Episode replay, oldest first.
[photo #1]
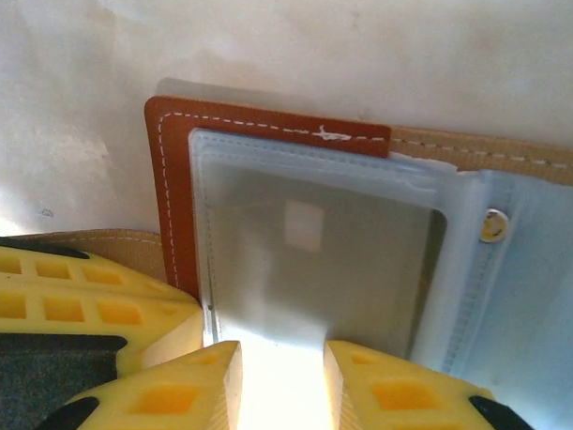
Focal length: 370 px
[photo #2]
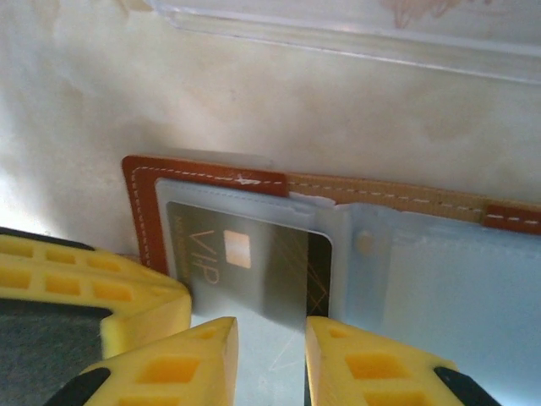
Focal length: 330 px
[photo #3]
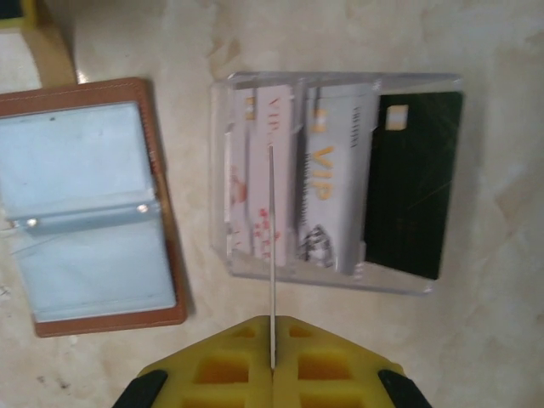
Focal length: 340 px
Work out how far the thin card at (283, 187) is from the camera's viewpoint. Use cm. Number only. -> 17.1
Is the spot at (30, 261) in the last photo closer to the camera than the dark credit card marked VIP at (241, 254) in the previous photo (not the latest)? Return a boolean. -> false
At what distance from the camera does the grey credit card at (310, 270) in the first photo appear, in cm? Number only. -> 8.8
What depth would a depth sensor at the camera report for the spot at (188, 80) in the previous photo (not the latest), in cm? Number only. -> 9.0
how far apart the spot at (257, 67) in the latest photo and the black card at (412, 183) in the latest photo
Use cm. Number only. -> 11.2
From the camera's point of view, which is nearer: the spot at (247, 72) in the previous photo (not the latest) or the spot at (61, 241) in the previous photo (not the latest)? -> spot at (247, 72) in the previous photo (not the latest)
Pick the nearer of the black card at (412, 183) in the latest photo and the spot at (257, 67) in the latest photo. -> black card at (412, 183) in the latest photo
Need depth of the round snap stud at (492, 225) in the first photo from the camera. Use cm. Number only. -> 6.9
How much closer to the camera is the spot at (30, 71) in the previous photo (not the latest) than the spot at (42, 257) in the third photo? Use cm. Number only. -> 9.1
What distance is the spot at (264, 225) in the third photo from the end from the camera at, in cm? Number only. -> 8.8
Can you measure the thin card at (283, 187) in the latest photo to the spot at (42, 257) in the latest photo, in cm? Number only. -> 15.8
